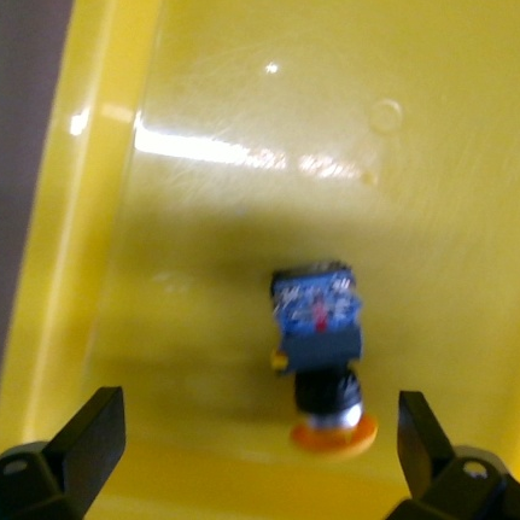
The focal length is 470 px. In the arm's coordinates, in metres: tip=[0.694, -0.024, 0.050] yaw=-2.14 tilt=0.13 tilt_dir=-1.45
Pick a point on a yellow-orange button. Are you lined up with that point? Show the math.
Yellow-orange button: pixel (319, 344)
Where the gripper would land: (260, 355)
Error right in the picture ~ 0.023 m
Error up in the picture ~ 0.012 m
Picture right, in the arm's axes = (cos(yaw), sin(yaw)) = (cos(-2.14), sin(-2.14)) = (-0.539, -0.842)
Picture up, in the arm's axes = (-sin(yaw), cos(yaw)) = (0.842, -0.539)
Move = error right * picture right + error up * picture up = 0.023 * (-0.539, -0.842) + 0.012 * (0.842, -0.539) = (-0.002, -0.026) m
New position = tip + move = (0.694, -0.024) + (-0.002, -0.026) = (0.692, -0.050) m
Length of the move = sqrt((-0.002)**2 + (-0.026)**2) = 0.026 m
Lined up (within 0.02 m)? 0.026 >= 0.02, so no
